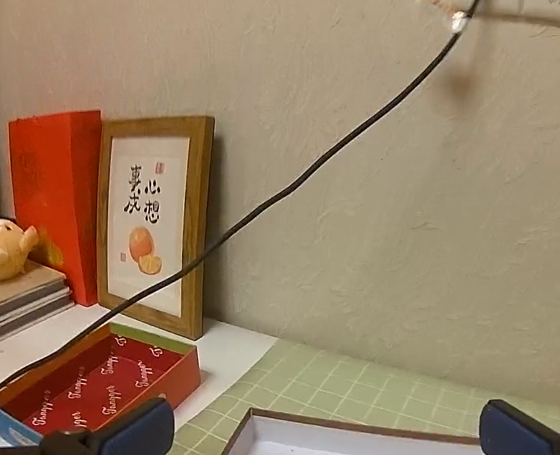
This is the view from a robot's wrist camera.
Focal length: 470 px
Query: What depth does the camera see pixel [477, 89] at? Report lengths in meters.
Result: 0.522 m
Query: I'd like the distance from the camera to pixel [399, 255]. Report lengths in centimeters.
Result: 62.2 cm
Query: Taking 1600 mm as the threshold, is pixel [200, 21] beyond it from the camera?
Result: no
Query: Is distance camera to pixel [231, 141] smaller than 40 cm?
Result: no
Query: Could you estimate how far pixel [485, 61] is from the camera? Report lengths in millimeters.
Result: 509 mm
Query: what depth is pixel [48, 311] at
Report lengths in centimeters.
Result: 81.0 cm
